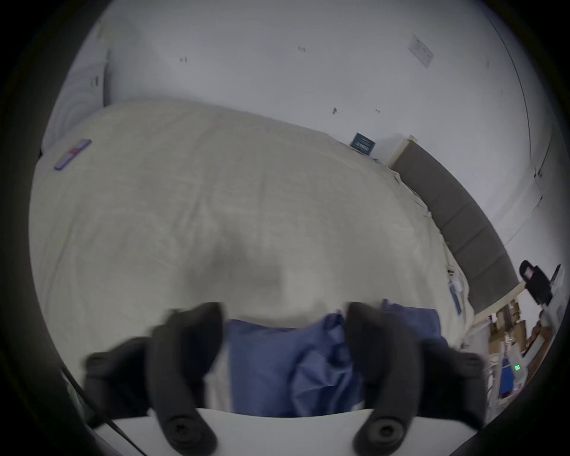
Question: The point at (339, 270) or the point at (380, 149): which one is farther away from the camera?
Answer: The point at (380, 149) is deeper.

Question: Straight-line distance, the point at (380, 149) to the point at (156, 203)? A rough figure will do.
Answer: About 1.38 m.

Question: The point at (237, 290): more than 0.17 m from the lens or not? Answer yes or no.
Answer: yes

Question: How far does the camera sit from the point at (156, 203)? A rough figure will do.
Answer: Roughly 0.25 m.

